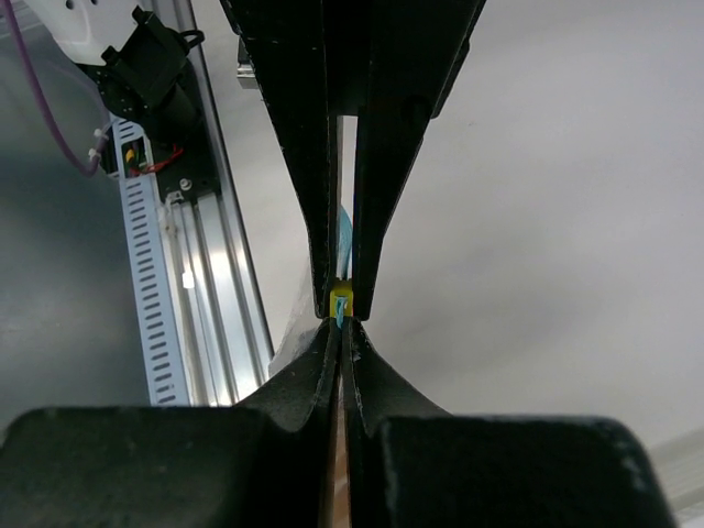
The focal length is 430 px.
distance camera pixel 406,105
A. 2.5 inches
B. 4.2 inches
B.
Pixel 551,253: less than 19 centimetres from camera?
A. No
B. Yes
A.
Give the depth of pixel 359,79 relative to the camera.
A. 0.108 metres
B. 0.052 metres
A.
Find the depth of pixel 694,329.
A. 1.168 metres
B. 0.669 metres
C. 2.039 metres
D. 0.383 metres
D.
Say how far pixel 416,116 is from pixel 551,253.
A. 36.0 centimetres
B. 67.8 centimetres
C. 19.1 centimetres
A.
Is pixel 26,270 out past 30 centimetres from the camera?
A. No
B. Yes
B.
